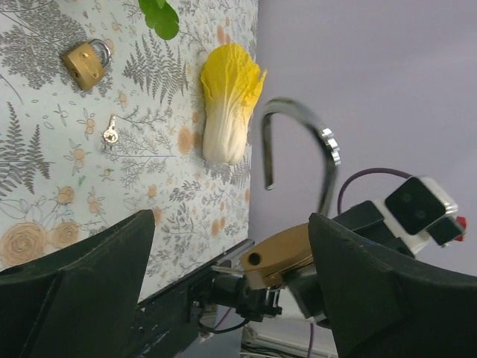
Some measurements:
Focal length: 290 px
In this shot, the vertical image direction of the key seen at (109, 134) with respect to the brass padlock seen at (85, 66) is down.
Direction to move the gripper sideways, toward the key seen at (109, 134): left.
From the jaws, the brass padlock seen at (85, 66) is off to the left as seen in the photo.
